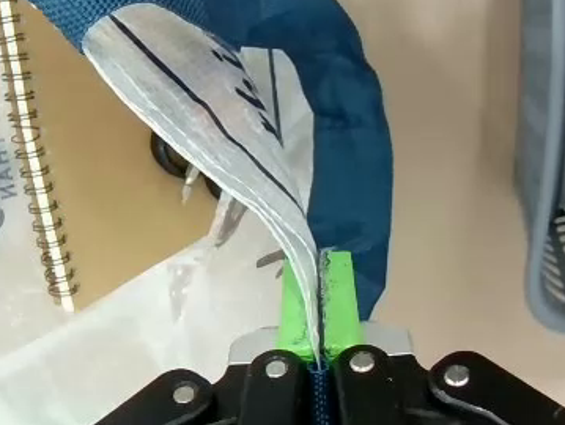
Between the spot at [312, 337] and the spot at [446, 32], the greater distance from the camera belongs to the spot at [446, 32].
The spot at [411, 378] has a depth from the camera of 10.6 cm.
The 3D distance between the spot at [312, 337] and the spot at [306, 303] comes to 0.8 cm.
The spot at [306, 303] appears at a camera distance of 12.1 cm.
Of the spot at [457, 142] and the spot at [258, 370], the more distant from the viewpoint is the spot at [457, 142].
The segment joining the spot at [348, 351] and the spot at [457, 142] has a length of 26.1 cm.
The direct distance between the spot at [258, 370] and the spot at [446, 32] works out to 27.5 cm.
